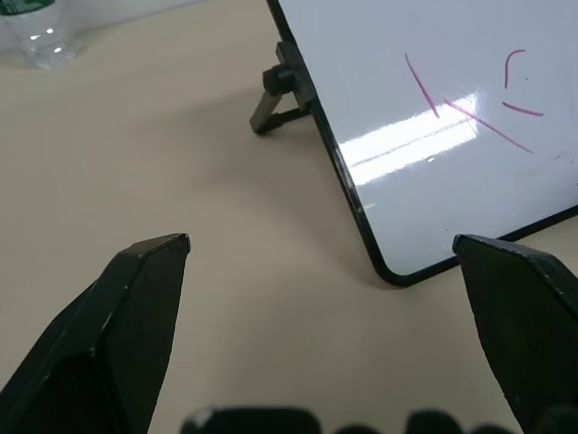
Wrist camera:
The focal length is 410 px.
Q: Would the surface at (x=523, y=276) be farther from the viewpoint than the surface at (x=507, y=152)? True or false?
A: false
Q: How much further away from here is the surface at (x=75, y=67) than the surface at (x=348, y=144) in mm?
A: 246 mm
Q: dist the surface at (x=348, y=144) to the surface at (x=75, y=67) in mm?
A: 383 mm
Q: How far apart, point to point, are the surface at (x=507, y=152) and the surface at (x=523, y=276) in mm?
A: 149 mm
